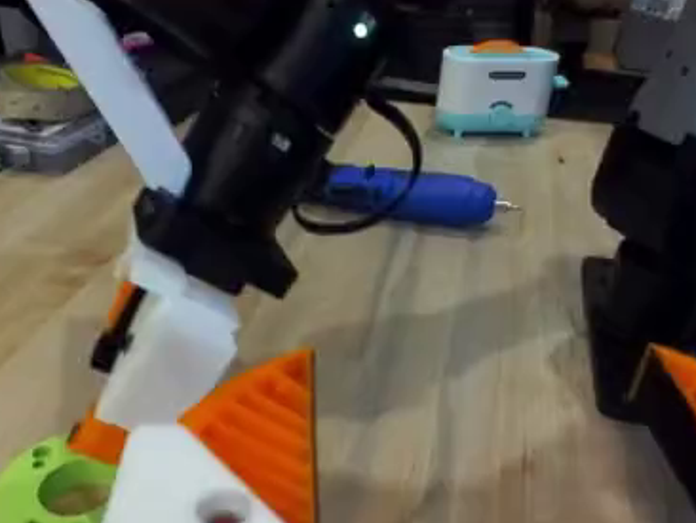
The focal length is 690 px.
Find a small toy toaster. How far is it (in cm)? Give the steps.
Pixel: (501, 88)
Edge pixels: (438, 88), (552, 88)
Size in pixels = 552 - 438 = 114 px
True size ≈ 13.4 cm
Distance from the camera = focal length · true size / size in pixels = 690 · 13.4 / 114 = 81.1 cm
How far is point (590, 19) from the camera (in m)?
2.233
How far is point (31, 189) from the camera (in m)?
0.679
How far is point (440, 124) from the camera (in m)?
0.855
